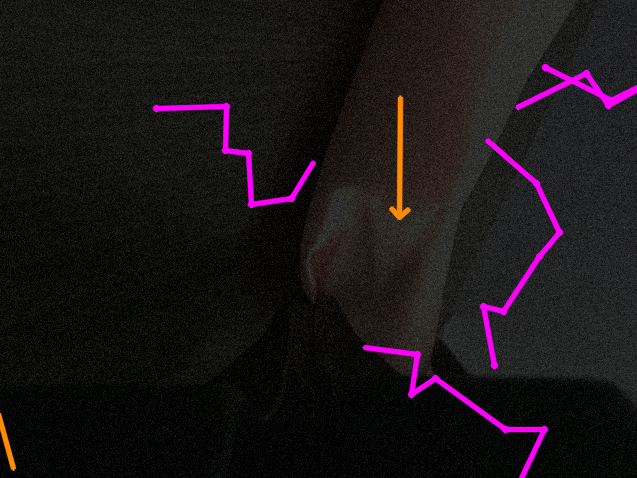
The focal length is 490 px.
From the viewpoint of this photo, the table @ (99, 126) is 7.9cm away.
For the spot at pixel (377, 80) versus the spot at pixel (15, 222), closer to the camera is the spot at pixel (15, 222).
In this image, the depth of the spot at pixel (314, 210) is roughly 14.2cm.
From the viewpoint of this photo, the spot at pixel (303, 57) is 11.9cm away.
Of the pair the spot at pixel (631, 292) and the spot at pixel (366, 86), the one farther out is the spot at pixel (631, 292).
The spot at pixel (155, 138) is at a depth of 9.0cm.
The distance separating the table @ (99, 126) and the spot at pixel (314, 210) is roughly 7.3cm.
